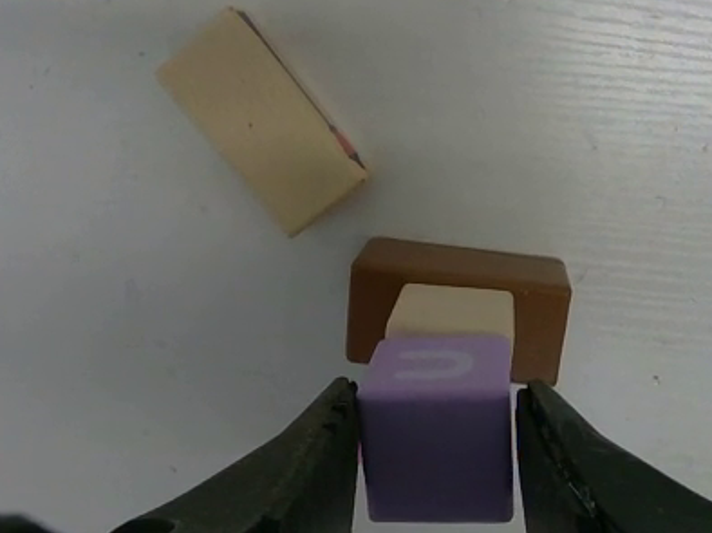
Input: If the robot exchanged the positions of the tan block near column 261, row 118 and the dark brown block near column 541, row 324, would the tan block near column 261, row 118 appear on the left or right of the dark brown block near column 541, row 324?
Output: right
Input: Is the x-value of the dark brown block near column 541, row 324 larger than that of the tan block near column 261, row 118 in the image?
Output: yes
